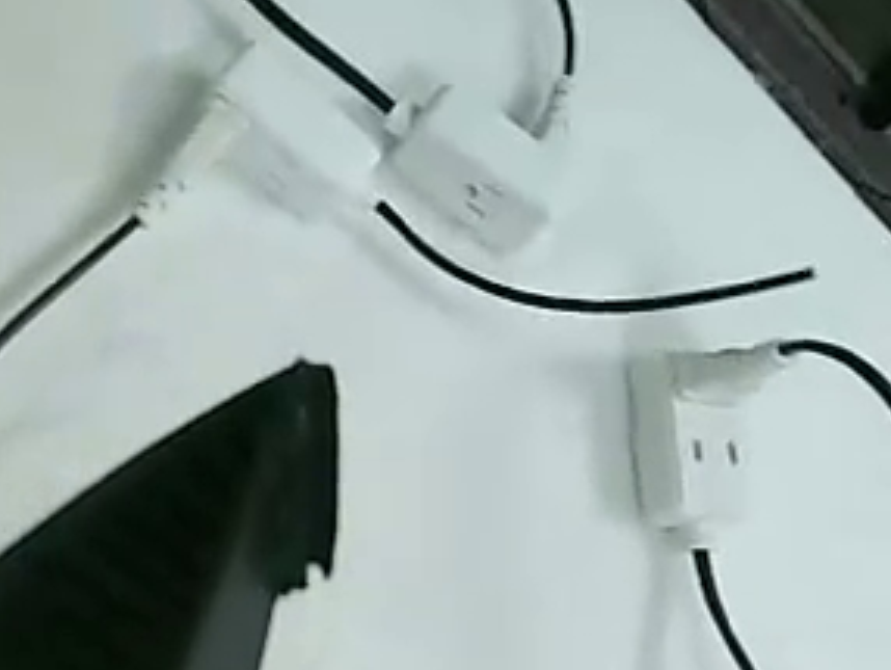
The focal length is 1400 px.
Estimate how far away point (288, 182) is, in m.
0.399
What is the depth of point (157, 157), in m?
0.396
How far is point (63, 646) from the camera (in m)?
0.095
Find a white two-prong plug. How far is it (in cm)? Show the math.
Location: (686, 397)
Endpoints: (707, 353), (707, 543)
Apparent size = 543 - 353 = 190 px
True size ≈ 5.4 cm
Distance = focal length · true size / apparent size = 1400 · 5.4 / 190 = 39.8 cm
